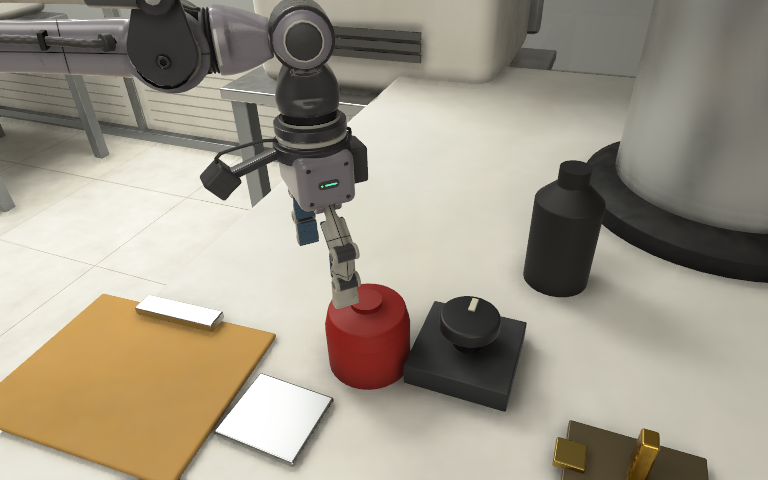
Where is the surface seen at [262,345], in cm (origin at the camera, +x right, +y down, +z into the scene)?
(-15.3, 13.3, 67.7)

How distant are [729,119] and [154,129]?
3.204m

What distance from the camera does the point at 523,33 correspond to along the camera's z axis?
1853 millimetres

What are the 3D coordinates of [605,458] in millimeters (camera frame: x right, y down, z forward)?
(218, 215, 530)

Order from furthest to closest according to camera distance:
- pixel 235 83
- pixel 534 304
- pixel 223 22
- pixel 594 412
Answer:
1. pixel 235 83
2. pixel 534 304
3. pixel 594 412
4. pixel 223 22

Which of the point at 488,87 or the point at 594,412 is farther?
the point at 488,87

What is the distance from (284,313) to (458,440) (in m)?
0.295

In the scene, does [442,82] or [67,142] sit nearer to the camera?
[442,82]

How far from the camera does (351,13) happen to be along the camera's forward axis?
149.4 cm

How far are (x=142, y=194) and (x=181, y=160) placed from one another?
1.279 feet

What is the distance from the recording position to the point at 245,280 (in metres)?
0.798

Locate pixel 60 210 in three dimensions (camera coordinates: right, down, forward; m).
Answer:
(-1.589, -0.145, 2.648)

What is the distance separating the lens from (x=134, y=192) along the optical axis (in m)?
2.776

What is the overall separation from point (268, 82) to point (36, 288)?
129.8cm

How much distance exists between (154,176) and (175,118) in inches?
17.51

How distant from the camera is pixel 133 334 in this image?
0.700 m

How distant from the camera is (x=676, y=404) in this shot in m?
0.597

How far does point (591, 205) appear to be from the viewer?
2.227 feet

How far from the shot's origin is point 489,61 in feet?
4.747

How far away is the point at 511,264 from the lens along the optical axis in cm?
81.2

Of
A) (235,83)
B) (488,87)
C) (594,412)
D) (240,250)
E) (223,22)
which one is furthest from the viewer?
(235,83)

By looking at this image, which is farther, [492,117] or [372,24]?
[372,24]

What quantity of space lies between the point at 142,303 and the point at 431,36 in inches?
41.62
